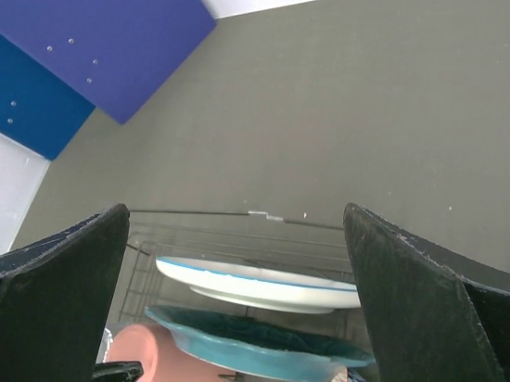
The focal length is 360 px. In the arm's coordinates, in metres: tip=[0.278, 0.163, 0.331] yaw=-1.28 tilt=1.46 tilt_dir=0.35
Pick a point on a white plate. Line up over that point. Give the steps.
White plate: at (237, 284)
Going straight down, the gripper lands at: (322, 287)
Error right in the image: about -0.053 m
Error up in the image: about 0.001 m
Image right, in the arm's axes = (cos(yaw), sin(yaw)) = (cos(-1.28), sin(-1.28)) = (0.287, -0.958)
Image up, in the arm's axes = (-sin(yaw), cos(yaw)) = (0.958, 0.287)
Move = error right * image right + error up * image up = -0.053 * (0.287, -0.958) + 0.001 * (0.958, 0.287) = (-0.014, 0.051) m
New position = tip + move = (0.278, 0.163) + (-0.014, 0.051) = (0.264, 0.214) m
Length of the move = sqrt((-0.014)^2 + 0.051^2) = 0.053 m
Lined up already (within 0.02 m)? 0.053 >= 0.02, so no
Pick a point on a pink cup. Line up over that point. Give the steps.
Pink cup: at (148, 344)
Going straight down, the gripper lands at: (322, 287)
Error right in the image: about -0.168 m
Error up in the image: about -0.027 m
Image right, in the arm's axes = (cos(yaw), sin(yaw)) = (cos(-1.28), sin(-1.28)) = (0.287, -0.958)
Image up, in the arm's axes = (-sin(yaw), cos(yaw)) = (0.958, 0.287)
Move = error right * image right + error up * image up = -0.168 * (0.287, -0.958) + (-0.027) * (0.958, 0.287) = (-0.074, 0.153) m
New position = tip + move = (0.278, 0.163) + (-0.074, 0.153) = (0.204, 0.316) m
Length of the move = sqrt((-0.074)^2 + 0.153^2) = 0.170 m
Lined up already (within 0.02 m)? 0.170 >= 0.02, so no
